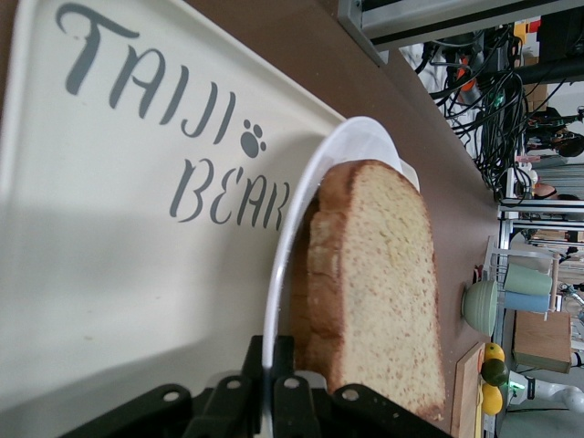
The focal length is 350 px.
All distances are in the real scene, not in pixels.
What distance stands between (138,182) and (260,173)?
0.241 ft

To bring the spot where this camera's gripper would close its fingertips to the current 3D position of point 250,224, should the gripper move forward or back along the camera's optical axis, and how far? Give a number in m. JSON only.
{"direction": "forward", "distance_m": 0.028}

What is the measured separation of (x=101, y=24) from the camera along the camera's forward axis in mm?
124

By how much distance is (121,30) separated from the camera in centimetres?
13.0

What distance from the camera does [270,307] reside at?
13.6 centimetres

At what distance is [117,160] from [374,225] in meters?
0.119

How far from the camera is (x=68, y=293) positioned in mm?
118

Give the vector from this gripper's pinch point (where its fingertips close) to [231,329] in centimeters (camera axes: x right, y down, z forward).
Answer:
(-2.2, -0.7, 1.8)

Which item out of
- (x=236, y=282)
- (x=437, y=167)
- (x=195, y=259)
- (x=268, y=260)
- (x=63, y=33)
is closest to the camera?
(x=63, y=33)

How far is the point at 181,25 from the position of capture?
0.149 metres

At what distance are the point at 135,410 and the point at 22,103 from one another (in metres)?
0.097

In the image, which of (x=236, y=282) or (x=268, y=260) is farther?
(x=268, y=260)

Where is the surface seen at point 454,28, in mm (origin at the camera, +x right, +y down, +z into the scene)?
(121, -147, 265)

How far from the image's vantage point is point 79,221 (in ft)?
0.395

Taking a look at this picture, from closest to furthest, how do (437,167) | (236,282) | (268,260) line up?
(236,282) < (268,260) < (437,167)

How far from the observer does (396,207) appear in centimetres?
19.7

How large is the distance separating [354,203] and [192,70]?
0.312 feet

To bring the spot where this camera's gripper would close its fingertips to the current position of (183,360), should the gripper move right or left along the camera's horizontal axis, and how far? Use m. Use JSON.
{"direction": "left", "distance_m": 0.040}

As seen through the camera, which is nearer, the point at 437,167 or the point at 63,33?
the point at 63,33

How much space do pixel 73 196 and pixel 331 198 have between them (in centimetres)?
10.6

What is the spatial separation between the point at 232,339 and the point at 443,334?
54.1cm

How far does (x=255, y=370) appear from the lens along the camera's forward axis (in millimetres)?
131

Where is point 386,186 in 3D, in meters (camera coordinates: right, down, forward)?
(0.050, -0.020, 0.192)

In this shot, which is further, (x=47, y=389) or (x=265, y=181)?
(x=265, y=181)

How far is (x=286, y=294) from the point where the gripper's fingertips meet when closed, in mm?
30

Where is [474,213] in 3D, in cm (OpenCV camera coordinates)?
(42.1, -2.4, 82.6)

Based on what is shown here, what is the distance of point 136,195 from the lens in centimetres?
13.7
